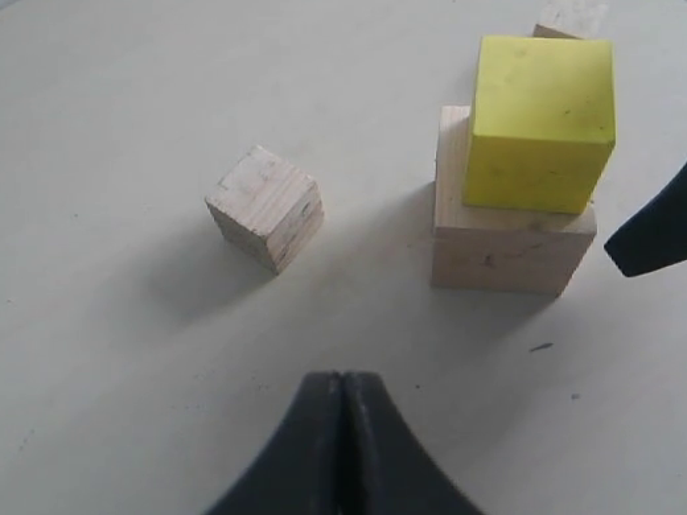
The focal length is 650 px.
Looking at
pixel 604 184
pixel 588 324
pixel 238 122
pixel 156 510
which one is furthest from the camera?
pixel 238 122

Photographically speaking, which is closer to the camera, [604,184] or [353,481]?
[353,481]

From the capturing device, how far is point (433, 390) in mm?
378

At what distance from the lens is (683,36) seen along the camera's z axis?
1.560 ft

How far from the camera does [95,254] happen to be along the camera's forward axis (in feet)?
1.430

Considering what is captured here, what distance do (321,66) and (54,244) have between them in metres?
0.230

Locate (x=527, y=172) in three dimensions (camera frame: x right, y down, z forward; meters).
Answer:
(0.086, -0.040, 0.303)

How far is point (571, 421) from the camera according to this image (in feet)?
1.194

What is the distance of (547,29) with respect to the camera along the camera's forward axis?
442 mm

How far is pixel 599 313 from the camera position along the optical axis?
0.390 meters

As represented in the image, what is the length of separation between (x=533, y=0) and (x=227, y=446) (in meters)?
0.394

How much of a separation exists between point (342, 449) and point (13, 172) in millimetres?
452

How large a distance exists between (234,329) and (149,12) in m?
0.291

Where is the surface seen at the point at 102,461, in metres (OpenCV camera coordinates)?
(-0.138, 0.116, 0.375)

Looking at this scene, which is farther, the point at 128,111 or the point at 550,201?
the point at 128,111

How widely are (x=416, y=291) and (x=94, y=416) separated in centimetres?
20.7

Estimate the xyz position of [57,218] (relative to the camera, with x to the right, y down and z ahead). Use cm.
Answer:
(-19.8, -2.7, 45.1)

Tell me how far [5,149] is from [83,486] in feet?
0.844

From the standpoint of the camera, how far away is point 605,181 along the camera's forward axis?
43.0 cm

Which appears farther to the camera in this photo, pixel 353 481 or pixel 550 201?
pixel 550 201

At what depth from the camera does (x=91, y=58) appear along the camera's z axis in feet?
1.690

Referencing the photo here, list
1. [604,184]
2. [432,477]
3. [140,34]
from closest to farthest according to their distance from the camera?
[432,477] → [604,184] → [140,34]

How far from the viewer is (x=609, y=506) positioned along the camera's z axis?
344 millimetres
